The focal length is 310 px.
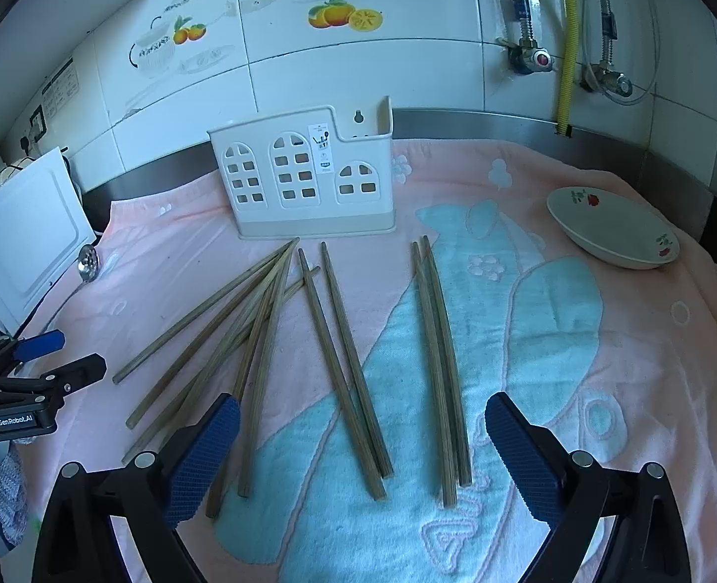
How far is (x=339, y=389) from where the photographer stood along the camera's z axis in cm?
18.2

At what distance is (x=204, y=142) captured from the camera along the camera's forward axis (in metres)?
0.42

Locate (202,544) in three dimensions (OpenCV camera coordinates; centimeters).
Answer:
(-8.7, 13.7, 10.7)

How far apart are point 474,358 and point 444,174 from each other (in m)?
0.29

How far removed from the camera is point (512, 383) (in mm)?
170

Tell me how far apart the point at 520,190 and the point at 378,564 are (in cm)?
43.9

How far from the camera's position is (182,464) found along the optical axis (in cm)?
6.1

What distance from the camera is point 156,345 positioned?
0.749 ft

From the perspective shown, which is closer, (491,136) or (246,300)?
(246,300)

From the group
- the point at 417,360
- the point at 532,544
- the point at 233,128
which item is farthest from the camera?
the point at 233,128

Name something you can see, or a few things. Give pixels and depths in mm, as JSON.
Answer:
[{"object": "holder", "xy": [307, 171], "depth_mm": 287}, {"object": "towel-covered desk", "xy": [585, 370], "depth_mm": 163}]

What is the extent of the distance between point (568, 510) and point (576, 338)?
18.5 cm

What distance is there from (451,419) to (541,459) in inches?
3.85

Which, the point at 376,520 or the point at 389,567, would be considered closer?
the point at 389,567

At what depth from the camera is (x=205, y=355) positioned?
216mm

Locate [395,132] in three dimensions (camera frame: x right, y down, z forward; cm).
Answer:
(4.9, -21.7, 37.6)

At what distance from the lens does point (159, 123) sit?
397 millimetres

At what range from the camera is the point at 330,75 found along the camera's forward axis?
351 mm
